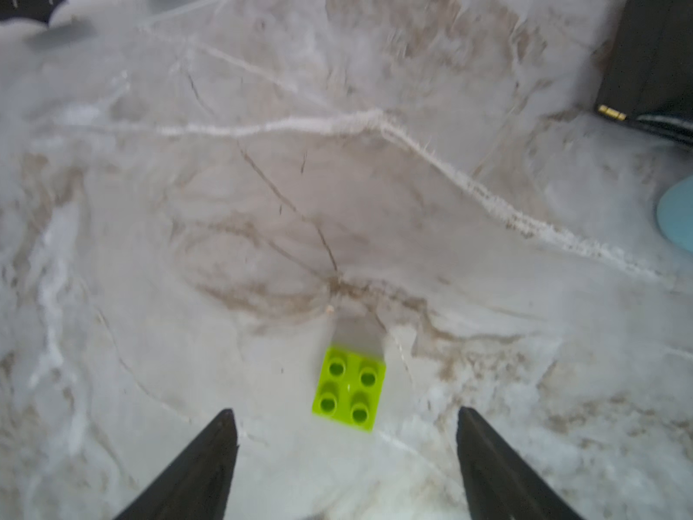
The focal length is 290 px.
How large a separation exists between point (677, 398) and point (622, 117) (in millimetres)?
142

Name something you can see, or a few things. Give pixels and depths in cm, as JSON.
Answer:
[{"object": "tabletop", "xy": [254, 203], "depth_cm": 18.2}, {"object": "lime brick", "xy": [349, 388], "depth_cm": 14.6}]

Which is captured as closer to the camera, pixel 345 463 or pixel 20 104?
pixel 345 463

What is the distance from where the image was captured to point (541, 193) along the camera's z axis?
0.558 ft

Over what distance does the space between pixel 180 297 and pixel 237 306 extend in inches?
1.42

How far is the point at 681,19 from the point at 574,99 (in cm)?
6.0

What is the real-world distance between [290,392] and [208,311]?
6.6 centimetres

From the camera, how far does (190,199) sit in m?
0.185

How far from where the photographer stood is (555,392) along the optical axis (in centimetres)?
15.7

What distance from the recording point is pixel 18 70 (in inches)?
8.17

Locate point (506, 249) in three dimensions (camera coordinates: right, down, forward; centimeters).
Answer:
(9.2, -0.6, 16.8)

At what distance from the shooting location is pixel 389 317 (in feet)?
0.551

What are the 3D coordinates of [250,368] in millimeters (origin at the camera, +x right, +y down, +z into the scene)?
(-55, 59, 170)

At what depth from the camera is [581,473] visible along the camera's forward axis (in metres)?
0.152

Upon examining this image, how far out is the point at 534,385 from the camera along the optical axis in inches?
6.23

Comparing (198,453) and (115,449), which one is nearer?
(198,453)

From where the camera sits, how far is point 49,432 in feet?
0.571

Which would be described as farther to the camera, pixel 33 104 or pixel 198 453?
pixel 33 104
